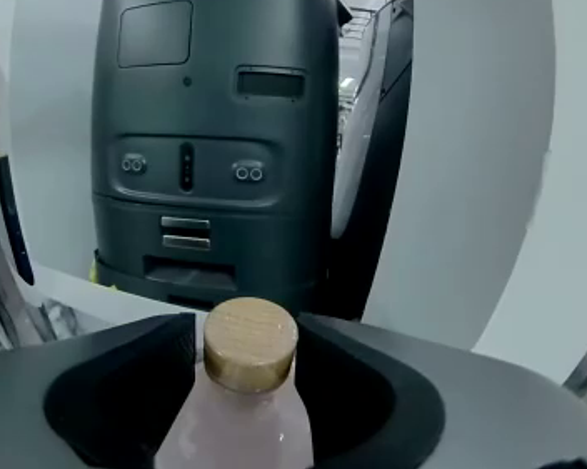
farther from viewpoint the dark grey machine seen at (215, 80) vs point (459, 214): the dark grey machine seen at (215, 80)
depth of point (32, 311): 14.3 cm
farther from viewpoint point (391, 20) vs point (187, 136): point (391, 20)
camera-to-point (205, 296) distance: 53.8 cm
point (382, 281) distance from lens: 39.1 cm
